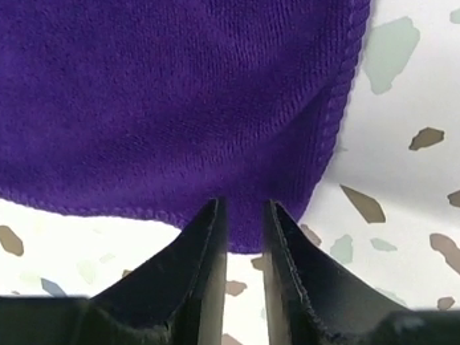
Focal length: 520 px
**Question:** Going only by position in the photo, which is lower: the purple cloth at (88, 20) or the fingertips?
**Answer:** The fingertips.

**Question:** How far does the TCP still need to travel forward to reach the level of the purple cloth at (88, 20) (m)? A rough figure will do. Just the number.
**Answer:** 0.05

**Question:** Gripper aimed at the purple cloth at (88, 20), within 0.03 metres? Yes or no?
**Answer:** No.

